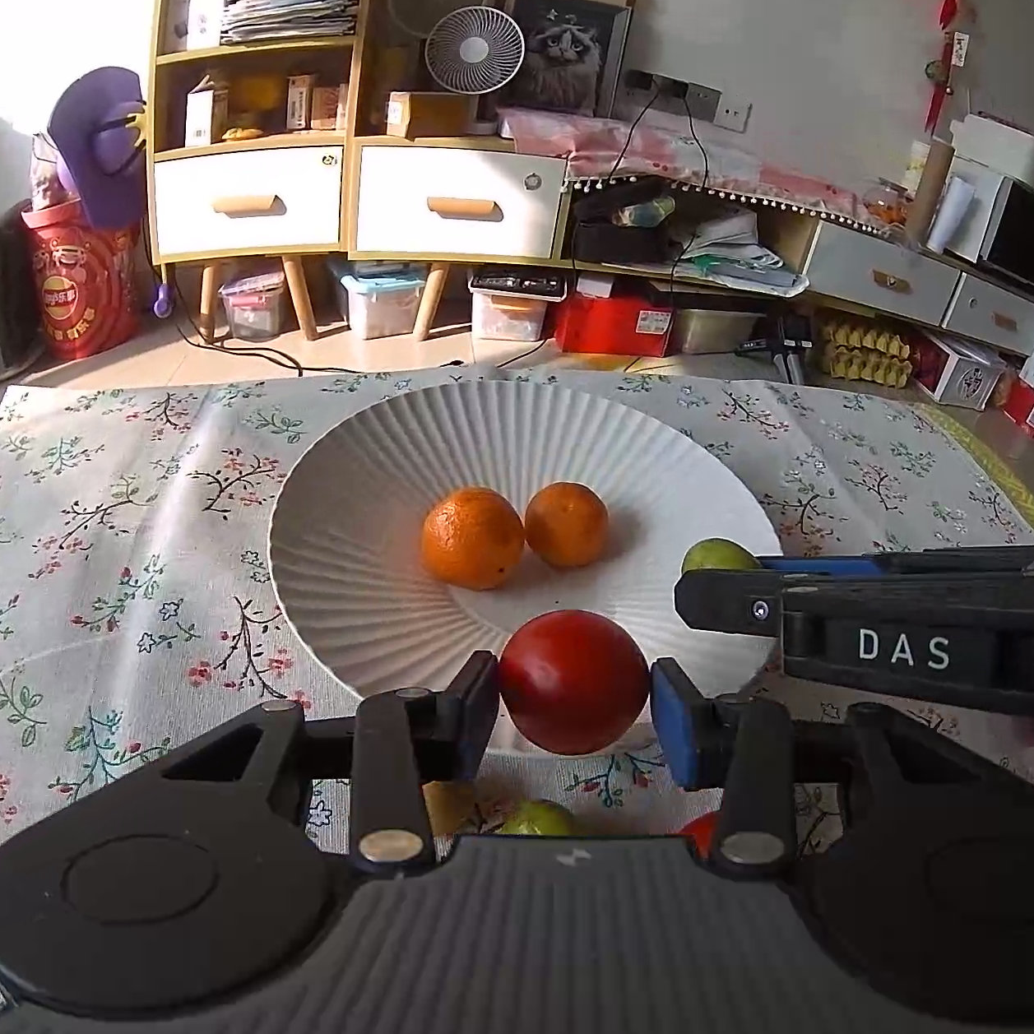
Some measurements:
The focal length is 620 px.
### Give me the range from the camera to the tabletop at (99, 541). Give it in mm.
228 mm

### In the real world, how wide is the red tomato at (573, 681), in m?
0.036 m

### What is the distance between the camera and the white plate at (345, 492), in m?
0.243 m

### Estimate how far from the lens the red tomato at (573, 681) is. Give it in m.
0.135 m

